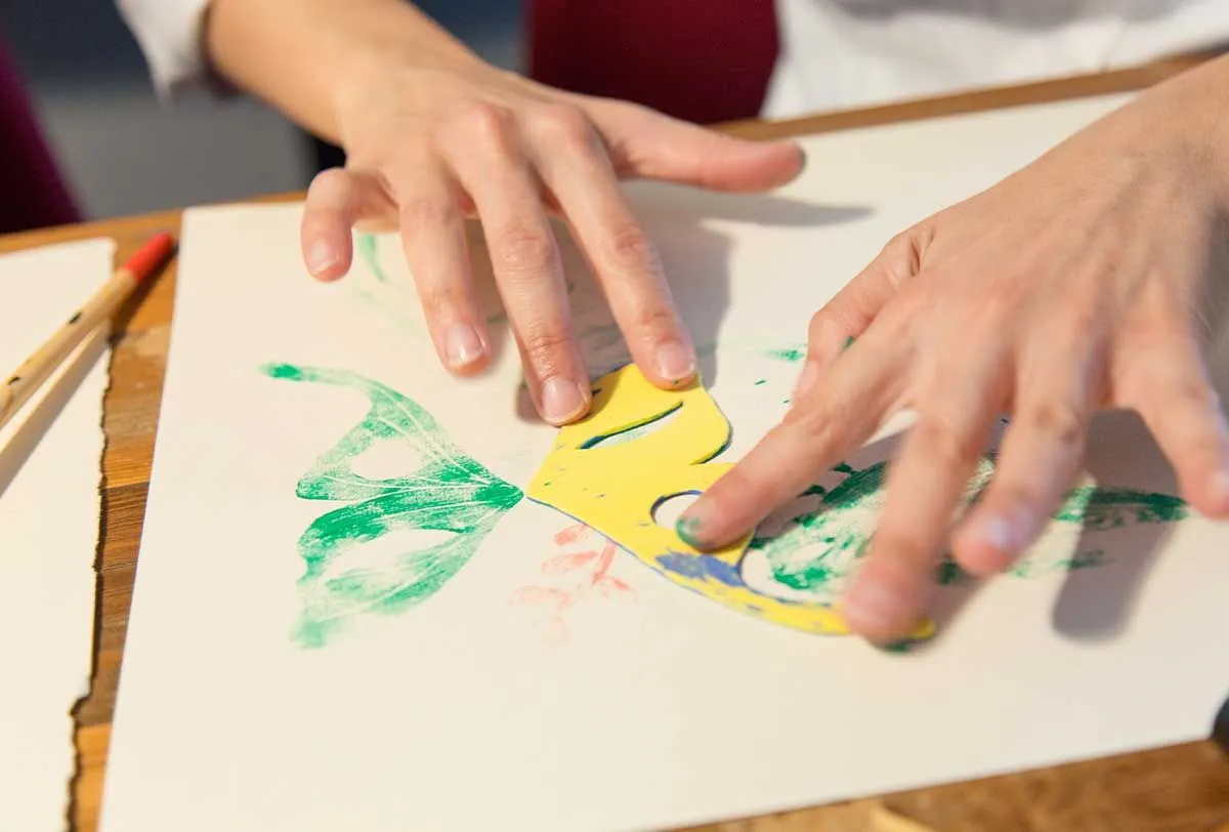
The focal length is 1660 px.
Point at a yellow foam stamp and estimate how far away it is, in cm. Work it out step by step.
Position in the image: (651, 474)
Edge pixels: (589, 416), (917, 636)
Size in the image = √((917 − 589)² + (636 − 416)²) = 395 px
Actual size ≈ 10.5 cm
Distance = focal length × actual size / size in the image = 1660 × 10.5 / 395 = 44.1 cm
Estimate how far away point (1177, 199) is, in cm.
43.8
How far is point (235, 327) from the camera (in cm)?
50.5
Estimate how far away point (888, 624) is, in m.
0.380
